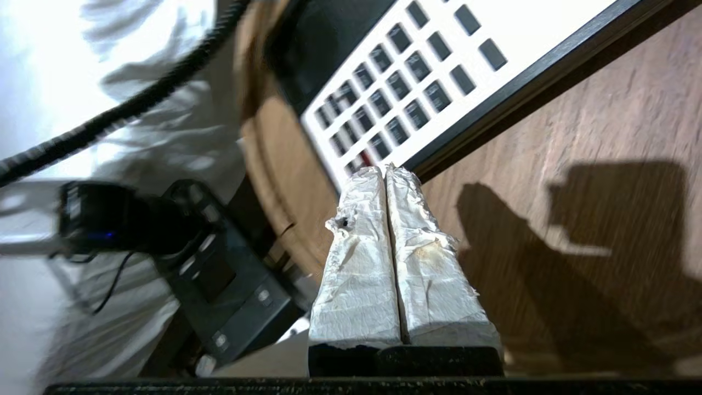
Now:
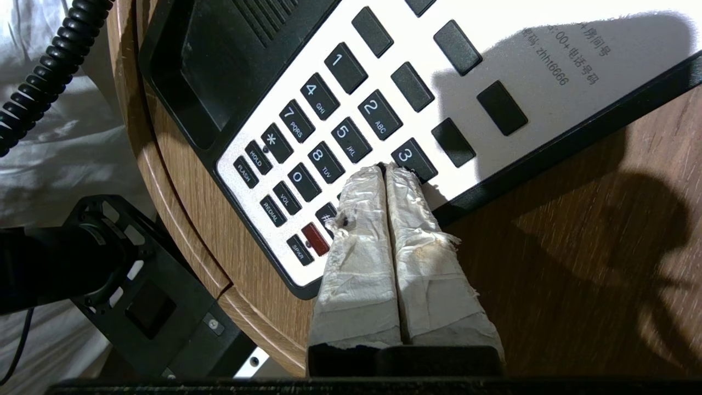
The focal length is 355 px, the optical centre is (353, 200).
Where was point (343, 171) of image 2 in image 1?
[391, 107]
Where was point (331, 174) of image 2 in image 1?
[384, 108]
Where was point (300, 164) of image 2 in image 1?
[363, 105]
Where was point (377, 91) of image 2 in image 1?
[417, 50]
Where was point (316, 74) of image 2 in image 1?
[380, 44]
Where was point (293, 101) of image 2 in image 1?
[363, 63]
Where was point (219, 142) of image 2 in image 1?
[305, 101]
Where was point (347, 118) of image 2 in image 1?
[397, 70]
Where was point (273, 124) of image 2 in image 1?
[347, 80]
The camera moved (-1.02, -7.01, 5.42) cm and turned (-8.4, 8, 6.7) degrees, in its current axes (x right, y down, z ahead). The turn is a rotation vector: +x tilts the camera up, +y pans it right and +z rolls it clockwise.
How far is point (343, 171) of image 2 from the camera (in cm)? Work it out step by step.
In image 1: (391, 107)
Lens distortion: small
With the camera's turn undone = (391, 107) rotated by (8.4, -8, -6.7) degrees = (327, 48)
Disparity in y = 48 − 171 = -123 px
Pixels from centre = 48 − 200 = -152 px
Depth = (focal length × move down − pixels from centre × move ahead) / disparity = (355 × (-7.01) − (-152) × 5.42) / (-123) = (-2488.55 − (-823.84)) / (-123) = -1664.71 / (-123) = 13.5 cm
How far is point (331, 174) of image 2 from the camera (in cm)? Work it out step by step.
In image 1: (384, 108)
Lens distortion: small
With the camera's turn undone = (384, 108) rotated by (8.4, -8, -6.7) degrees = (320, 50)
Disparity in y = 50 − 174 = -124 px
Pixels from centre = 50 − 200 = -150 px
Depth = (focal length × move down − pixels from centre × move ahead) / disparity = (355 × (-7.01) − (-150) × 5.42) / (-124) = (-2488.55 − (-813)) / (-124) = -1675.55 / (-124) = 13.5 cm
